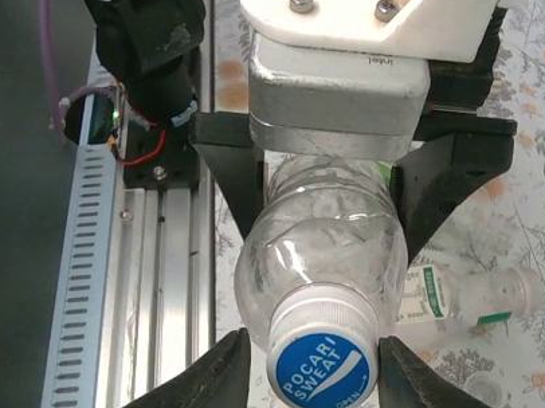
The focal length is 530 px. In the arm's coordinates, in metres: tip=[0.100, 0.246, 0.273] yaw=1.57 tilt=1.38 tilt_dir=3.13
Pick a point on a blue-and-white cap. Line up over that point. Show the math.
Blue-and-white cap: pixel (318, 365)
Where the gripper would land: (311, 346)
Error right in the picture ≈ 0.002 m
Error up in the picture ≈ -0.009 m
Picture right, in the arm's axes = (cos(yaw), sin(yaw)) = (cos(1.57), sin(1.57)) = (0.001, 1.000)
Picture up, in the arm's axes = (-sin(yaw), cos(yaw)) = (-1.000, 0.001)
Move = error right × picture right + error up × picture up = 0.002 × (0.001, 1.000) + (-0.009) × (-1.000, 0.001) = (0.009, 0.002) m
Target = tip + move = (0.100, 0.246) + (0.009, 0.002) = (0.109, 0.248) m
Length of the move = √(0.009² + 0.002²) = 0.009 m
Lined up to begin with (within 0.02 m)? 0.009 < 0.02, so yes
